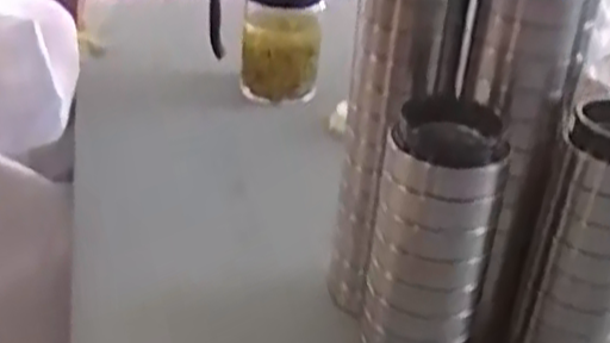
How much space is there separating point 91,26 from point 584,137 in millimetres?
664

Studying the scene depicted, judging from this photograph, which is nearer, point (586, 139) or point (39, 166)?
point (586, 139)

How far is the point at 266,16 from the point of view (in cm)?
88.9

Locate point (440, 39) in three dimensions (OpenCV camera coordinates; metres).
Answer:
(0.081, -0.079, 0.549)

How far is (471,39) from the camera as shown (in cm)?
54.9

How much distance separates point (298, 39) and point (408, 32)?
356mm

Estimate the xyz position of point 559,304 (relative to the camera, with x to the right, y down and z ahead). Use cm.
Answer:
(15.5, 8.1, 55.6)

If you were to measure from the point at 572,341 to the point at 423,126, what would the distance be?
0.549 ft

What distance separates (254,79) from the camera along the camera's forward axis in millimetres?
880

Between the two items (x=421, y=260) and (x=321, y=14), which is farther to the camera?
(x=321, y=14)

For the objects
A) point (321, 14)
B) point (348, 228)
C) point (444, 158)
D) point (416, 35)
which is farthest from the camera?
point (321, 14)

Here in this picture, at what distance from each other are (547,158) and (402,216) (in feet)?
0.32

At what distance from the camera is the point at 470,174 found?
1.602 feet

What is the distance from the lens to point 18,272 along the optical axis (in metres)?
0.80

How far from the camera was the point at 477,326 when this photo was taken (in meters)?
0.60

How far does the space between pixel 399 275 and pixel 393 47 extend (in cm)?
14.0

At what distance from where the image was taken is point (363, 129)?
1.901 feet

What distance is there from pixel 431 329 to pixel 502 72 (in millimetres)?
157

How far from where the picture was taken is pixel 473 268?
0.51 metres

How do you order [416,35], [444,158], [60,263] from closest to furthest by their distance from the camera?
[444,158], [416,35], [60,263]

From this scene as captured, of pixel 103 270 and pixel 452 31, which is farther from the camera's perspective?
pixel 103 270

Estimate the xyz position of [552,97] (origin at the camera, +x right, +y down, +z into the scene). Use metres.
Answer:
(0.143, -0.043, 0.530)

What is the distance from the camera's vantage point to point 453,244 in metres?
0.50
